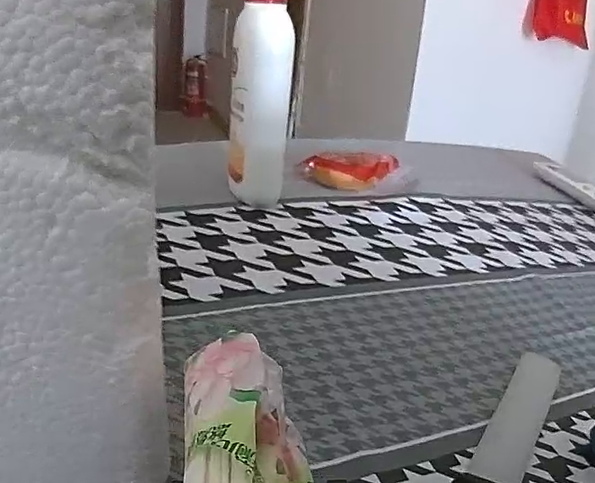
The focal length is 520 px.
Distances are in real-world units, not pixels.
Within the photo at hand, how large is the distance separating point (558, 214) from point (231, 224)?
32.2 cm

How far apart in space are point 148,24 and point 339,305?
0.202 meters

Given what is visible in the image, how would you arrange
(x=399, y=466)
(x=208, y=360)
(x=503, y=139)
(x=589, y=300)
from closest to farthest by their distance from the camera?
(x=208, y=360)
(x=399, y=466)
(x=589, y=300)
(x=503, y=139)

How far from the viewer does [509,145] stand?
5.287ft

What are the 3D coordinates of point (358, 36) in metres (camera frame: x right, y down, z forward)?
(0.210, -0.700, 1.664)

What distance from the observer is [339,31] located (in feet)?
5.845

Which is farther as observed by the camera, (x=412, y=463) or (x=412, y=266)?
(x=412, y=266)

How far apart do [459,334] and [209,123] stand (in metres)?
3.401

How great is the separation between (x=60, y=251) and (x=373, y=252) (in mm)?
251

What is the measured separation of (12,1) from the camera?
0.078 meters

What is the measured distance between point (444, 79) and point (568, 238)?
3.710 ft

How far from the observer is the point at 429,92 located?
1431 millimetres

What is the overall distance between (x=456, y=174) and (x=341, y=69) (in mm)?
1389

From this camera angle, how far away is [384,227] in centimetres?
37.1

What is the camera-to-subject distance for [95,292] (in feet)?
0.364

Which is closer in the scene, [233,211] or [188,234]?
[188,234]

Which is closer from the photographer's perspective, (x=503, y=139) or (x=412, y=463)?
(x=412, y=463)

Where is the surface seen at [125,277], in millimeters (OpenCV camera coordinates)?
(-38, 7, 113)

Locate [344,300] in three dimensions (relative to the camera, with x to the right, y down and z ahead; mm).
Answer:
(26, 32, 279)

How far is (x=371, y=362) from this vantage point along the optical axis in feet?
0.769

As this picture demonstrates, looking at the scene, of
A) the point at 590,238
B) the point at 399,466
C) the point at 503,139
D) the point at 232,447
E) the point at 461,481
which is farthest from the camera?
the point at 503,139

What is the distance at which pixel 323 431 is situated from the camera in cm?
19.2

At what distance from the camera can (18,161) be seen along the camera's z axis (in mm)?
93
